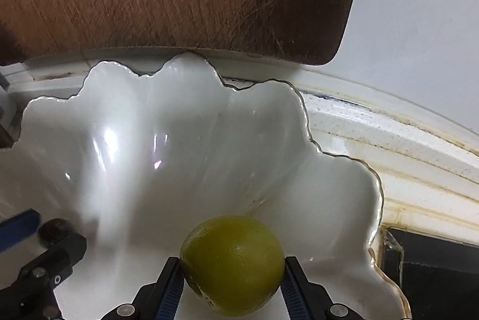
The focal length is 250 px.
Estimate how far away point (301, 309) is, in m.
0.08
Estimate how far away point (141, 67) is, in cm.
15.3
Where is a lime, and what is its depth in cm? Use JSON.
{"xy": [233, 259], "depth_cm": 9.5}
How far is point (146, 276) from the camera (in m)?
0.15
